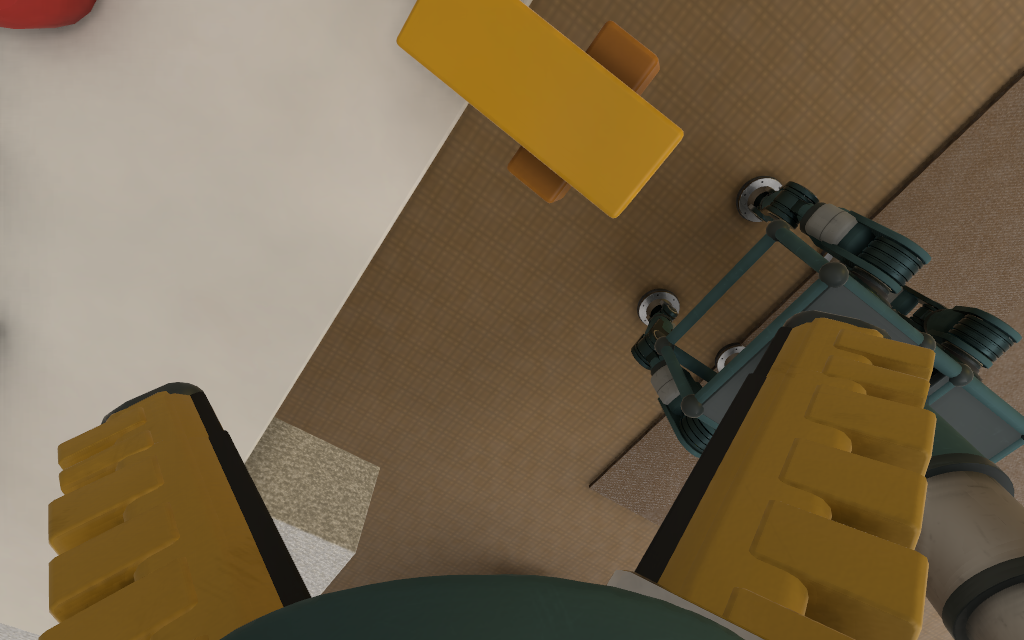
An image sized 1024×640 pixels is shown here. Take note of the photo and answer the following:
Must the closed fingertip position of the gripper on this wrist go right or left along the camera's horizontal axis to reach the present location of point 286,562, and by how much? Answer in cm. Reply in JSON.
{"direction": "left", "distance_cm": 2.5}

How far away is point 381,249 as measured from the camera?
4.015 ft

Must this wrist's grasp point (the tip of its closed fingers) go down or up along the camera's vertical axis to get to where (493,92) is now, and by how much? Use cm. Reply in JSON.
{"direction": "up", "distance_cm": 9.2}

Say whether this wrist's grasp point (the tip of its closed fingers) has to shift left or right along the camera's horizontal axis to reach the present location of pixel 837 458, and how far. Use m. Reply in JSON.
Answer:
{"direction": "right", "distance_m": 0.046}

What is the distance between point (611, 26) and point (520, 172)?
0.183ft

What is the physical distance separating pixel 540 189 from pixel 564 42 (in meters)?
0.050

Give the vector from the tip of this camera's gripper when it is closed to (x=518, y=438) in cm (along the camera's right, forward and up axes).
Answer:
(2.1, 137.3, -30.3)

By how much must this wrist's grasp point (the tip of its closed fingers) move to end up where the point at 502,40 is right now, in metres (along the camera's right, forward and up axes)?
(0.001, 0.056, 0.107)

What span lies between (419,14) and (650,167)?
90 mm

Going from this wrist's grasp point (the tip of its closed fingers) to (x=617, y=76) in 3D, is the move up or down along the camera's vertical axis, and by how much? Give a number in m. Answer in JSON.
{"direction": "up", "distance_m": 0.100}

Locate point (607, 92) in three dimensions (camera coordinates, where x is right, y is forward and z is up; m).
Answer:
(0.029, 0.169, 0.070)

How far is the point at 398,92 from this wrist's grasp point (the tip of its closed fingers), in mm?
186

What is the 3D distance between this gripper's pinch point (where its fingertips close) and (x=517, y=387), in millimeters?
1300

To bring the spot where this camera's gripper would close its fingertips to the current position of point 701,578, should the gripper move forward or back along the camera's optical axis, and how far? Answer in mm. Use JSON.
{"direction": "back", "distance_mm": 57}

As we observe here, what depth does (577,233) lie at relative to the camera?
1208mm

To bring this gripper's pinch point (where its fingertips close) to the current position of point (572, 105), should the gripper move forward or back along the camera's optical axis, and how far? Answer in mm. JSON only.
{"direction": "forward", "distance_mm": 56}

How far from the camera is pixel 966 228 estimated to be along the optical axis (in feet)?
3.898

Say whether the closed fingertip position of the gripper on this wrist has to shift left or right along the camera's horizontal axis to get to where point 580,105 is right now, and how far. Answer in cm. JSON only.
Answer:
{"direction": "right", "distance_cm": 2.5}

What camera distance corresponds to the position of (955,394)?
81.4 centimetres

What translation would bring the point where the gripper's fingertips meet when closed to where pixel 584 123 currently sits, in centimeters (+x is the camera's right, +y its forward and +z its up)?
(2.7, 5.7, 8.1)
